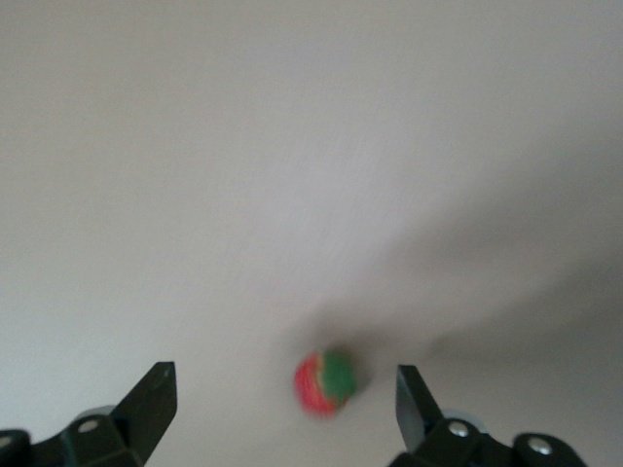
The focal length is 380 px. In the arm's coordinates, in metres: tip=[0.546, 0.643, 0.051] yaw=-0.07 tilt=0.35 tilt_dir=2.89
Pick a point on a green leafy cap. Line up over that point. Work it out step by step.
Green leafy cap: pixel (339, 375)
Going straight down, the gripper lands at: (325, 334)
Gap right in the picture ~ 0.011 m
Gap up in the picture ~ -0.018 m
Picture right, in the arm's axes = (cos(yaw), sin(yaw)) = (cos(-0.07), sin(-0.07)) = (0.998, -0.070)
Picture up, in the arm's axes = (-sin(yaw), cos(yaw)) = (0.070, 0.998)
Move = gap right * picture right + gap up * picture up = 0.011 * (0.998, -0.070) + (-0.018) * (0.070, 0.998) = (0.010, -0.019) m
Target = tip + move = (0.546, 0.643) + (0.010, -0.019) = (0.556, 0.624) m
Length of the move = sqrt(0.010**2 + (-0.019)**2) = 0.021 m
Lined up already (within 0.02 m)? 0.021 >= 0.02, so no
